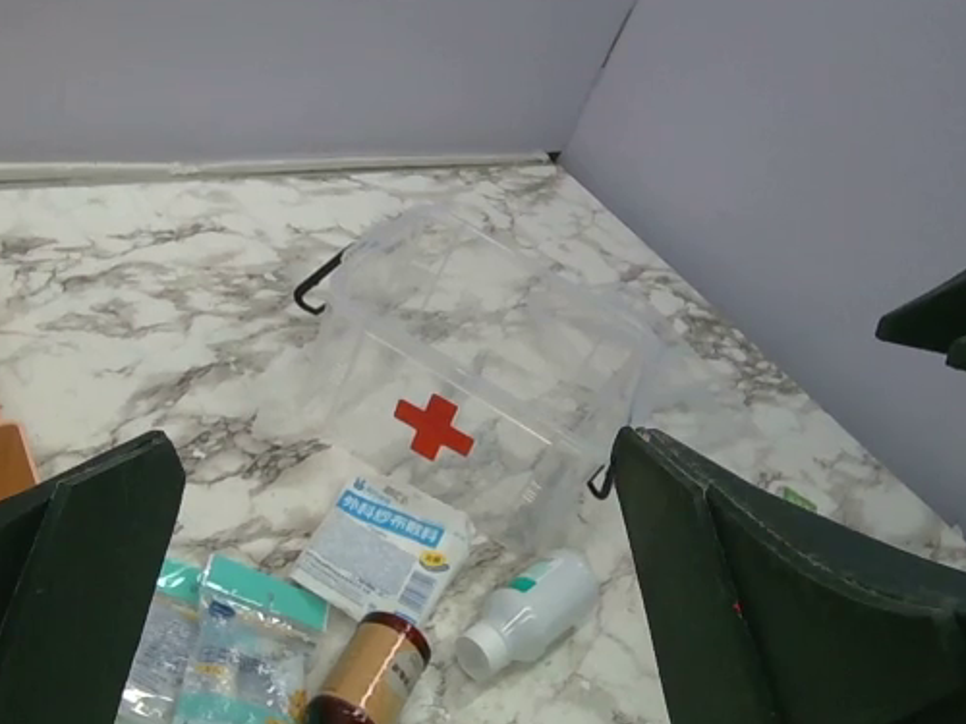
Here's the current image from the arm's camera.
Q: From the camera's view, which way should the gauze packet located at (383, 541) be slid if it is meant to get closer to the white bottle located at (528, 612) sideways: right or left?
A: Right
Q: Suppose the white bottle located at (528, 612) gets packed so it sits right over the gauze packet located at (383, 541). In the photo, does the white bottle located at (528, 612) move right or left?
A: Left
